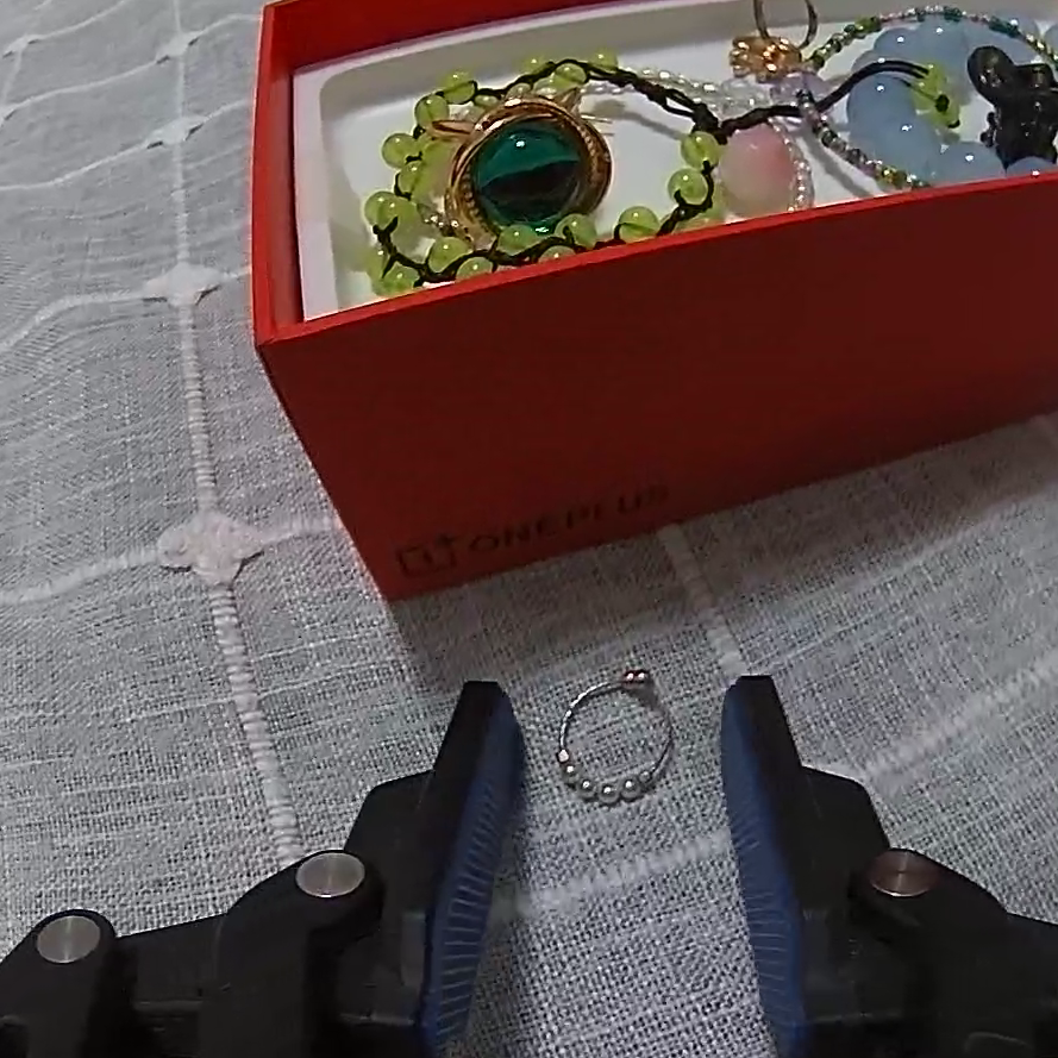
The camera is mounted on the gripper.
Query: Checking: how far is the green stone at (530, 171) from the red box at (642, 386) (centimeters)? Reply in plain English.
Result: The green stone at (530, 171) and the red box at (642, 386) are 3 centimeters apart.
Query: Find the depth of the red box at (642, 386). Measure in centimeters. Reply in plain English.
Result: Measured from the camera, the red box at (642, 386) is 10 centimeters away.
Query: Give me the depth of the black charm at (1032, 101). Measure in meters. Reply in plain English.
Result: Looking through the camera, the black charm at (1032, 101) is about 0.12 meters away.
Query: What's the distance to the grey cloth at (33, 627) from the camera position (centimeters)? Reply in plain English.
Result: The depth of the grey cloth at (33, 627) is 11 centimeters.
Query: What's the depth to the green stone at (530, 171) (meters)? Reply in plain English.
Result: The camera is separated from the green stone at (530, 171) by 0.11 meters.
